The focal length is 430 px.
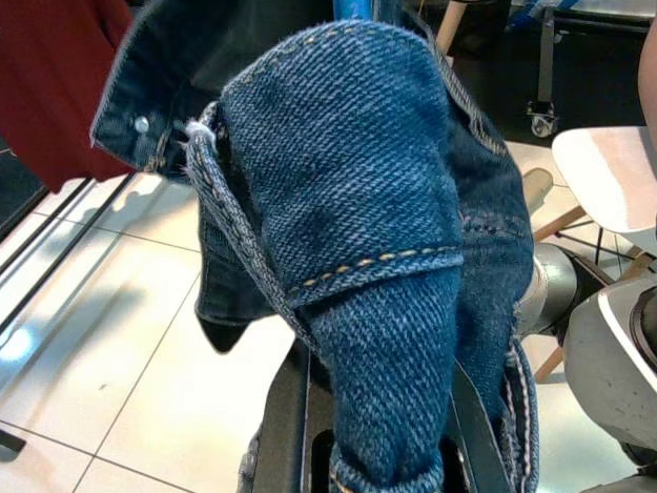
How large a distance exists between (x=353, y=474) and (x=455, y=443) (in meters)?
0.02

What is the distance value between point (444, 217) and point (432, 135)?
0.044 feet

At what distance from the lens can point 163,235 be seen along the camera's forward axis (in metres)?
1.14

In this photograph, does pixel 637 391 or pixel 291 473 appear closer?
pixel 291 473

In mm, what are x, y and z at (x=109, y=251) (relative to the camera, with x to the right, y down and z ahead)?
(-564, 14, 1093)

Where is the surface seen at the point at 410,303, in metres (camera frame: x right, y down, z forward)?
(0.011, 0.008, 0.060)

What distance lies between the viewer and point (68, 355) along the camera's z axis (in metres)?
0.94

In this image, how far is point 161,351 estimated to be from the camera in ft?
3.13

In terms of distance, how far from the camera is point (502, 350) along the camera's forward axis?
0.11 meters

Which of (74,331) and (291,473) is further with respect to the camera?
(74,331)

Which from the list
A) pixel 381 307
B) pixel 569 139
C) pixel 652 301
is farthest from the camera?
pixel 569 139

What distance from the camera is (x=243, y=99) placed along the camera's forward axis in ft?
0.23

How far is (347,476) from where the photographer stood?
0.06 meters

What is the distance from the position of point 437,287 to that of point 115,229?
1.23 m

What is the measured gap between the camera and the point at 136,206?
1188mm

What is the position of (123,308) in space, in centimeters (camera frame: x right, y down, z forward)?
(-48.9, 14.8, 101.2)

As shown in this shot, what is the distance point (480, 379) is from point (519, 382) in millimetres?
12

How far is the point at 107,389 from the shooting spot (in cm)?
90.5

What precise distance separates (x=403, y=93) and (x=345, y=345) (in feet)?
0.13

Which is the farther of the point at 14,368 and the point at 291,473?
the point at 14,368

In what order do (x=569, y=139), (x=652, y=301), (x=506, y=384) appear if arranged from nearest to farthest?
(x=506, y=384), (x=652, y=301), (x=569, y=139)

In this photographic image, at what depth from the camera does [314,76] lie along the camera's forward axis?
2.57 inches

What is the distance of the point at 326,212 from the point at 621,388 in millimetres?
280
